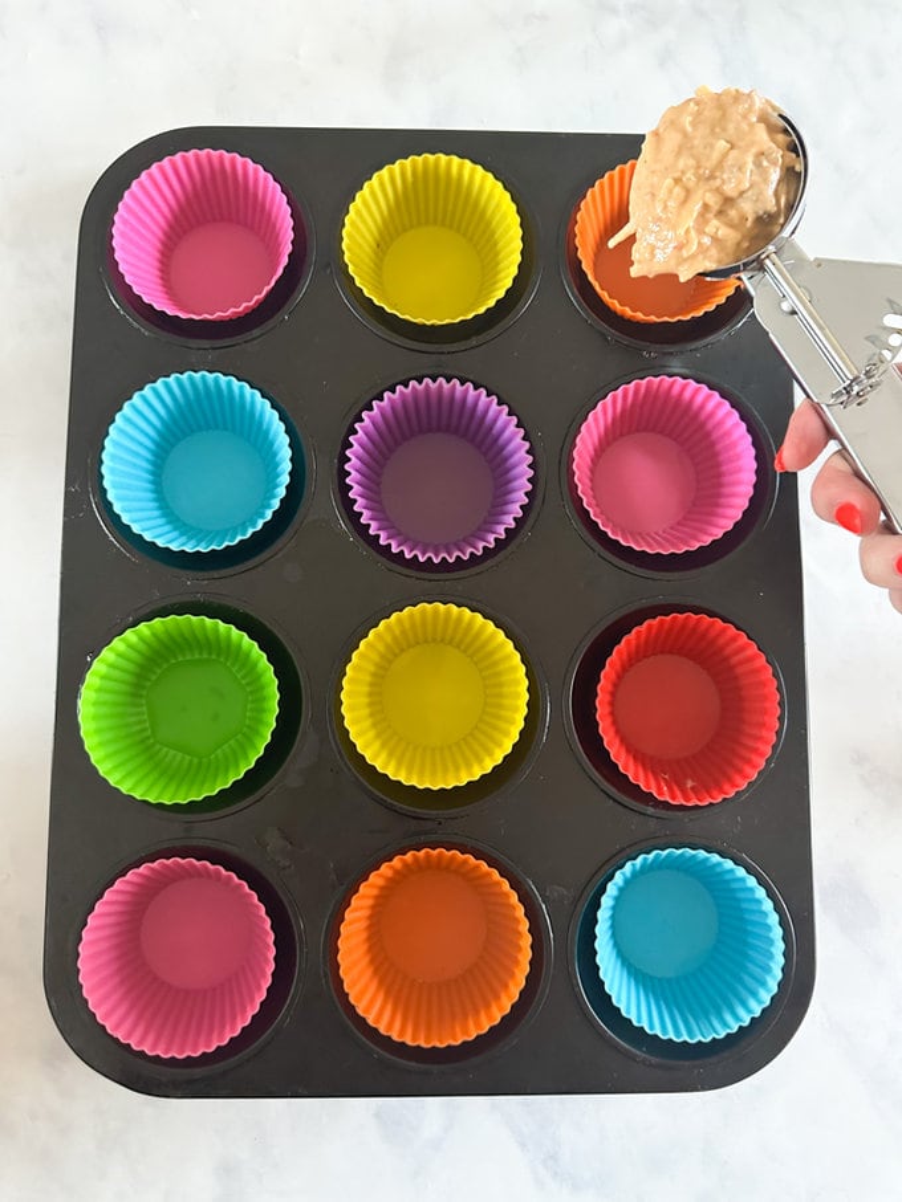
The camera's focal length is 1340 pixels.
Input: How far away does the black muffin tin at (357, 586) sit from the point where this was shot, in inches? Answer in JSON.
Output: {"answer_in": 18.4}
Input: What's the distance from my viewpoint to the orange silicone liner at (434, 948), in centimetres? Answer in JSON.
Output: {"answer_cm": 47.3}
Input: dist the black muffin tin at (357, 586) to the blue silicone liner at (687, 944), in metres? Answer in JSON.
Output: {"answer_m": 0.171}
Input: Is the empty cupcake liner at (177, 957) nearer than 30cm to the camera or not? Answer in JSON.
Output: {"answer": false}
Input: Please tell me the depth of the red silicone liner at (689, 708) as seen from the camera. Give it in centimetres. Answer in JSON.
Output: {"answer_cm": 48.4}
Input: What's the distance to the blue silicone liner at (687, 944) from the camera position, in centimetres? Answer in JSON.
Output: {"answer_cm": 47.2}
